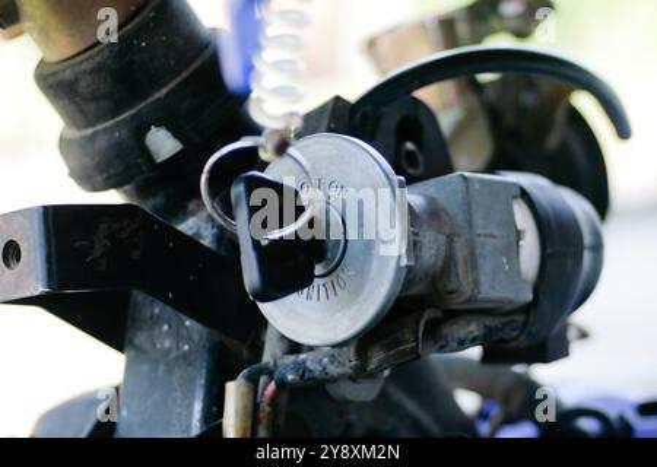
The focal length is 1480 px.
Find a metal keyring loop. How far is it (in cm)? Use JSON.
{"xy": [232, 222], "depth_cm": 31.8}
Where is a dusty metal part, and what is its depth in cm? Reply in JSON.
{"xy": [362, 254], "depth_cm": 31.0}
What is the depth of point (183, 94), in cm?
35.7
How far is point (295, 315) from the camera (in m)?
0.322
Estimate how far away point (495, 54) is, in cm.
37.8
